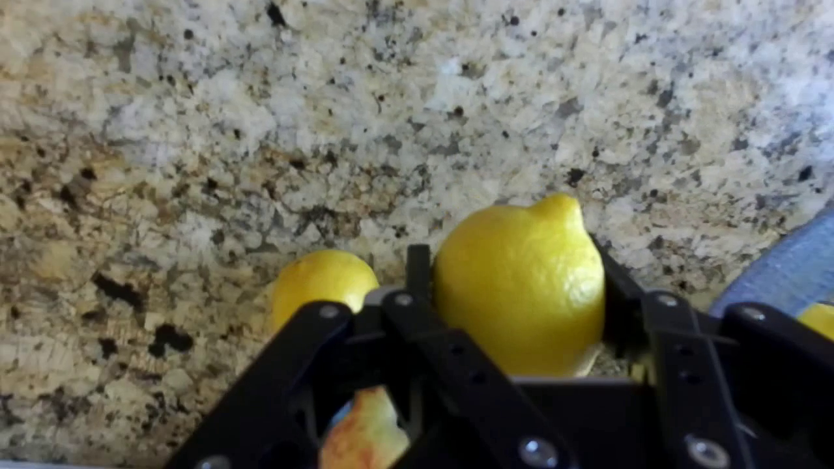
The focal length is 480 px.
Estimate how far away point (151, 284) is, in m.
0.272
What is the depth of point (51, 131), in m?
0.235
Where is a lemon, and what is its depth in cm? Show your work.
Position in the image: (328, 275)
Endpoints: (272, 297), (373, 273)
Span in the image = √((373 - 272)² + (297 - 273)²) = 104 px
True span ≈ 5.1 cm
Distance from the camera = focal length · true span / span in the image = 480 · 5.1 / 104 = 23.5 cm
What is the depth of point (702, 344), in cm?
9.9
